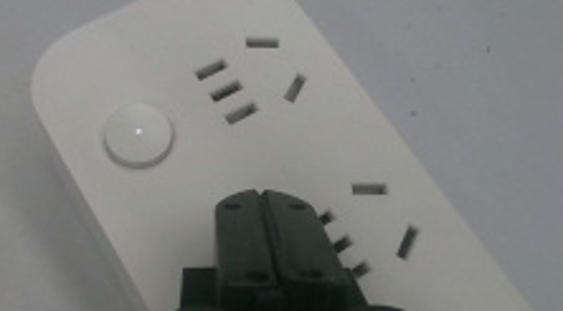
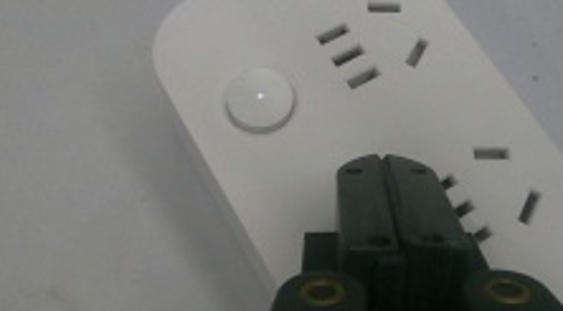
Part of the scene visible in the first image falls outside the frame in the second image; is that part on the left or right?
right
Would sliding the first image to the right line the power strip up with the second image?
yes
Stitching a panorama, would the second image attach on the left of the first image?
yes
